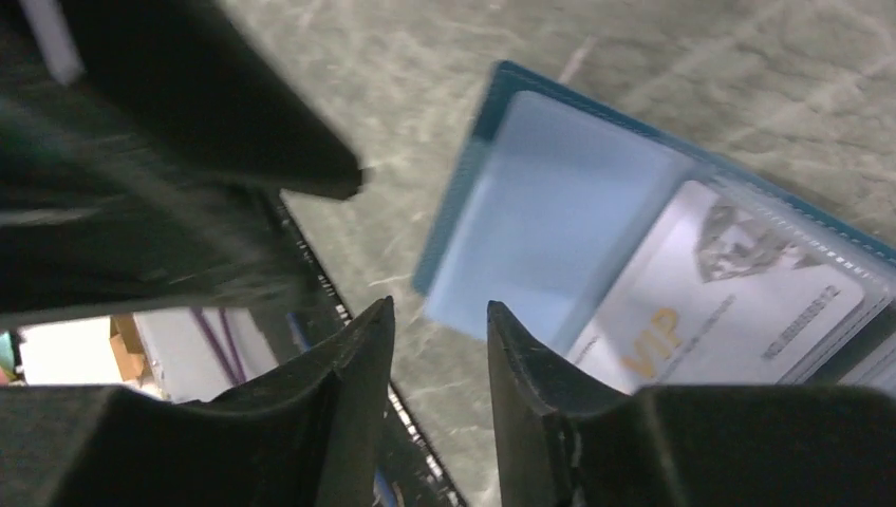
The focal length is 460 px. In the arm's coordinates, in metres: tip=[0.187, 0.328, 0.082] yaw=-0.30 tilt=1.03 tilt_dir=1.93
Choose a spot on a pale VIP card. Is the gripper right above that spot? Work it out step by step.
Pale VIP card: at (723, 303)
Spot straight below the gripper: (502, 293)
Gap right in the image ≈ 0.070 m
Gap up in the image ≈ 0.006 m (measured parallel to the ground, though from here the point appears below the landing spot)
Image right, in the arm's axes = (cos(yaw), sin(yaw)) = (cos(-0.30), sin(-0.30)) = (0.955, -0.296)
Image up, in the arm's axes = (-sin(yaw), cos(yaw)) = (0.296, 0.955)
Move = gap right * image right + gap up * image up = 0.070 * (0.955, -0.296) + 0.006 * (0.296, 0.955) = (0.069, -0.015) m
New position = tip + move = (0.187, 0.328) + (0.069, -0.015) = (0.256, 0.313) m
Length of the move = sqrt(0.069^2 + (-0.015)^2) = 0.071 m
Lined up (within 0.02 m)? 0.071 >= 0.02, so no
